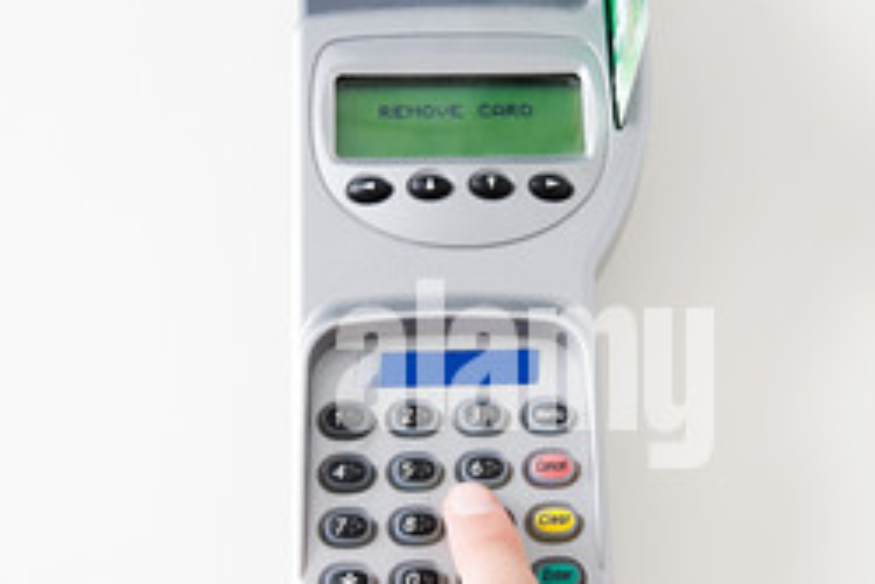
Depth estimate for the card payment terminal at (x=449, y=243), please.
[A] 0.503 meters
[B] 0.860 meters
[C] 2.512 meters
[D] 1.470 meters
[A] 0.503 meters
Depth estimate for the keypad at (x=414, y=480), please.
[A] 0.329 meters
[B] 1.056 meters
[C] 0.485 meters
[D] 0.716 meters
[C] 0.485 meters
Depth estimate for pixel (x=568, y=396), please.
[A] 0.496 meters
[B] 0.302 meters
[A] 0.496 meters
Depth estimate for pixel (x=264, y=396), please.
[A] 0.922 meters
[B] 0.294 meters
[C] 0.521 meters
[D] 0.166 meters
[C] 0.521 meters
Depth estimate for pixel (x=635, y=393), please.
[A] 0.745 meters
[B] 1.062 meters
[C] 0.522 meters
[C] 0.522 meters
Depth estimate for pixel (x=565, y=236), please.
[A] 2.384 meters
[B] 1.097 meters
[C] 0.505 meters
[C] 0.505 meters
